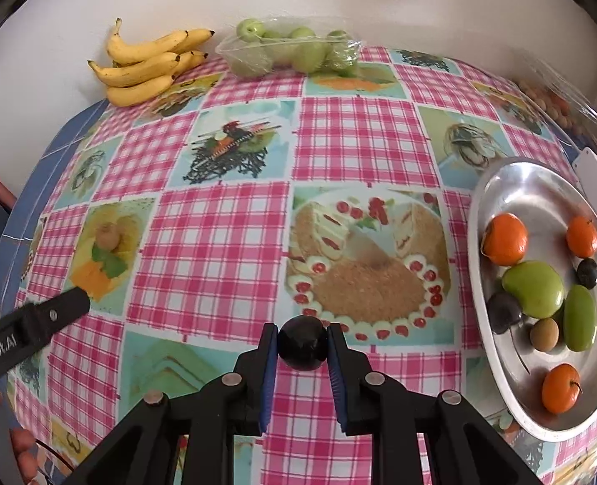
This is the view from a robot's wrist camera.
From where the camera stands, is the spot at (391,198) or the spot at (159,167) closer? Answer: the spot at (391,198)
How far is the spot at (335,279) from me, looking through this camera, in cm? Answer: ~16.4 cm
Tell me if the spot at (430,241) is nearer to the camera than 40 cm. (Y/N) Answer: Y
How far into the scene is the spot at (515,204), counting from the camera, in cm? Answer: ~16.8 cm
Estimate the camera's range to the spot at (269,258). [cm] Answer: ~17.6 cm
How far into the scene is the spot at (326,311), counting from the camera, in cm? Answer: ~15.6 cm
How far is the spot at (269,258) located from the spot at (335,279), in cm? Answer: ~4.7 cm
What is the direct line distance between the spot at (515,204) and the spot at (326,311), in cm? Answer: ~19.6 cm
